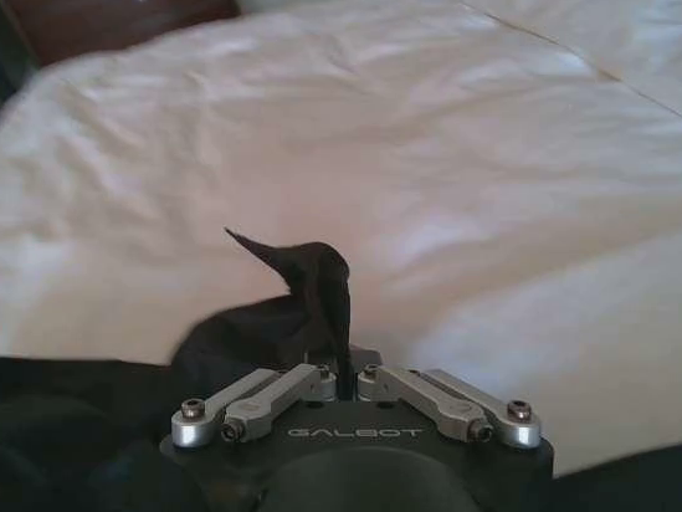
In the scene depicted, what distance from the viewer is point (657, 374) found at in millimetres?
299

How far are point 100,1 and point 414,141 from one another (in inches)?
102.52

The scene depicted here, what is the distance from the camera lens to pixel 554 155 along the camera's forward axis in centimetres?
49.3

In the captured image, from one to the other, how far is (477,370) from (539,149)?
0.909 ft

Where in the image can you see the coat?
(296, 276)

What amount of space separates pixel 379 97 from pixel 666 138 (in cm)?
36.6

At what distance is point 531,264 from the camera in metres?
0.39

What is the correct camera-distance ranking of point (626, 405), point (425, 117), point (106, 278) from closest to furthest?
point (626, 405) < point (106, 278) < point (425, 117)

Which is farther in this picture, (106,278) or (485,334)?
(106,278)

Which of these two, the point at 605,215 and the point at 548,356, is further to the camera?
the point at 605,215

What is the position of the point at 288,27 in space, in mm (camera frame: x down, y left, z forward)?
(-556, 127, 1166)

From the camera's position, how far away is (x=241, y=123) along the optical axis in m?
0.74

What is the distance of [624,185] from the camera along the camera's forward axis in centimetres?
43.9

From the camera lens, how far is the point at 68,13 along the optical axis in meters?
2.45

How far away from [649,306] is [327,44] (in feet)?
2.73

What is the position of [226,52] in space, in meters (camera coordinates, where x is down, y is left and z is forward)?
(-0.475, 0.267, 1.112)

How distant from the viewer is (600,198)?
1.425 feet

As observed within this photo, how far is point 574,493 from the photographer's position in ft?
0.81
